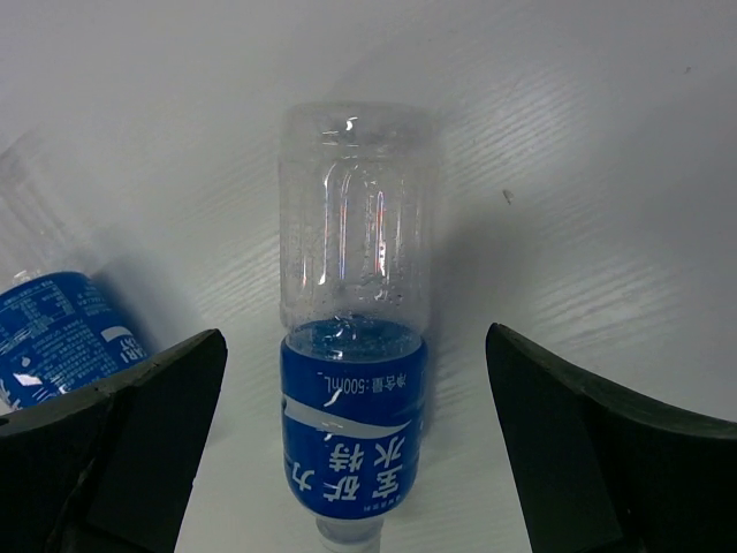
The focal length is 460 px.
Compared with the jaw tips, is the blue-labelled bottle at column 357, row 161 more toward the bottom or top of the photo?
top
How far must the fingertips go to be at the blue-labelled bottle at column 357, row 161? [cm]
approximately 10.5 centimeters
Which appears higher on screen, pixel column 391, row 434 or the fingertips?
the fingertips
